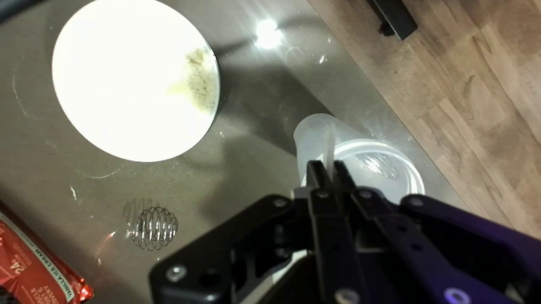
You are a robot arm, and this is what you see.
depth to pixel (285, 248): 12.3cm
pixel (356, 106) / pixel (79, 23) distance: 31.5cm
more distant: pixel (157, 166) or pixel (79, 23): pixel (157, 166)
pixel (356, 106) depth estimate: 39.8cm
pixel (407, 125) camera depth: 138.5cm
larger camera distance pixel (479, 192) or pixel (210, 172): pixel (479, 192)
